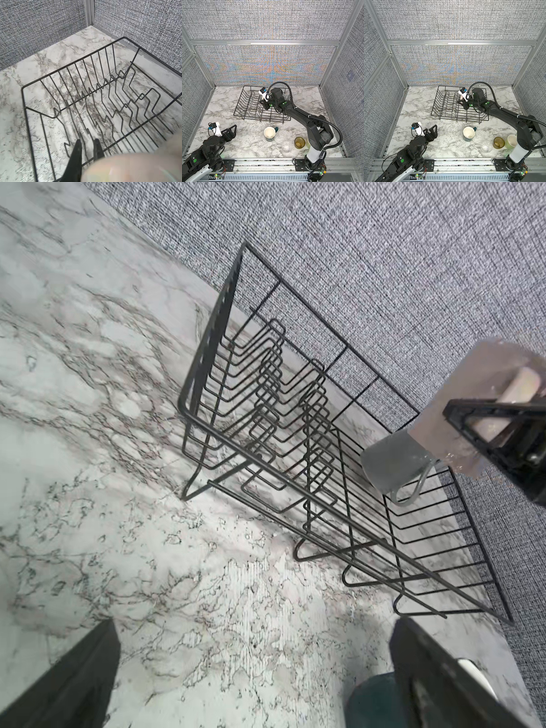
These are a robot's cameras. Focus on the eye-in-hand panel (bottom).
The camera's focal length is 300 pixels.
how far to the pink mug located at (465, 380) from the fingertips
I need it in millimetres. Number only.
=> 331
